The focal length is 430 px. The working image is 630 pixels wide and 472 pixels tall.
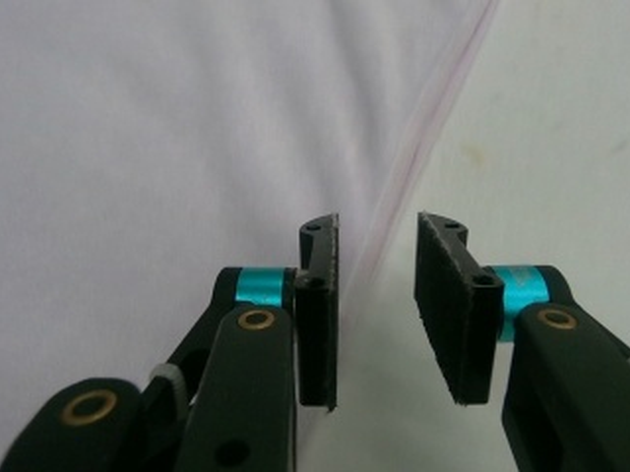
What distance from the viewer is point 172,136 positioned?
176 millimetres

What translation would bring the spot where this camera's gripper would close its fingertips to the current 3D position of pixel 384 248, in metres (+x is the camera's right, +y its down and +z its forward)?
(0.009, -0.002, 0.029)

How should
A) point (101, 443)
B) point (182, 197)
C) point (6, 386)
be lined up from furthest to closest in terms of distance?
point (182, 197) > point (6, 386) > point (101, 443)

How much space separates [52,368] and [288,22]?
6.97 inches

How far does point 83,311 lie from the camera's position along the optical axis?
0.455 feet

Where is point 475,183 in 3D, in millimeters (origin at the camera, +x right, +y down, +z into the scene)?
(58, -19, 151)

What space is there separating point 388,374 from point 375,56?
0.14 metres

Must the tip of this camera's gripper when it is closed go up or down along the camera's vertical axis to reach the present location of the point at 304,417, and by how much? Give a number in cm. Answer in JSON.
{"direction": "down", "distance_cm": 4.3}

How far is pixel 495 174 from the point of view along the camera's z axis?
0.15 meters

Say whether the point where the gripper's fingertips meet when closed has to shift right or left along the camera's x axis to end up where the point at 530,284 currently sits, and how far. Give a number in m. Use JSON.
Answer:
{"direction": "right", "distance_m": 0.026}

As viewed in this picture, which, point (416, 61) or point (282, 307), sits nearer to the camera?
point (282, 307)

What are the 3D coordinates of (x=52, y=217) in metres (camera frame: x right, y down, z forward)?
(-0.096, -0.007, 0.160)

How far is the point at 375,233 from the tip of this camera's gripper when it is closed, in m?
0.03

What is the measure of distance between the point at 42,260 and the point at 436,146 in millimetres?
146

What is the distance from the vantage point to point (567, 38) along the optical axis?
188mm

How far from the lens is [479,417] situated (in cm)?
11.2

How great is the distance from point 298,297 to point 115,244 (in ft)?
0.33

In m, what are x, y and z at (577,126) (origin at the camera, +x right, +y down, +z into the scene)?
(0.102, -0.043, 0.161)

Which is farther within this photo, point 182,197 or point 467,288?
point 182,197

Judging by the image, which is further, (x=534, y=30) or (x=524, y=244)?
(x=534, y=30)

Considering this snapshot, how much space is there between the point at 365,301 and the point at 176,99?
0.12 m

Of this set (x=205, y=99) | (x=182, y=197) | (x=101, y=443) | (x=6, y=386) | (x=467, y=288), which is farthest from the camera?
(x=205, y=99)

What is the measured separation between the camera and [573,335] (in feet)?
0.21

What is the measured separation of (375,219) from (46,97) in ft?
0.52

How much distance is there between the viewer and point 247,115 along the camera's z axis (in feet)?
0.59

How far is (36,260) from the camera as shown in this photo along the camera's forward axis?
15.0 centimetres

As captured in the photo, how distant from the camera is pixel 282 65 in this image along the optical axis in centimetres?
19.3
